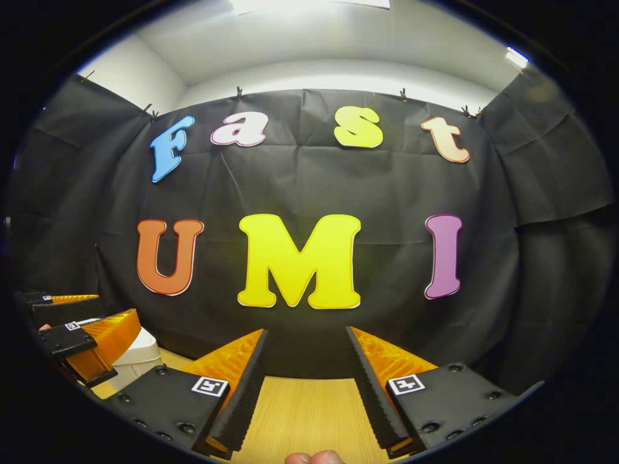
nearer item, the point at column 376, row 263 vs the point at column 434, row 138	point at column 376, row 263
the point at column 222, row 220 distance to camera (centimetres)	64
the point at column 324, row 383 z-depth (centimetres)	55
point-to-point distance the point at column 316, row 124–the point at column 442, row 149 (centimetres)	54
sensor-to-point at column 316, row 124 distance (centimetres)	71
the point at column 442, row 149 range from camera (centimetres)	67
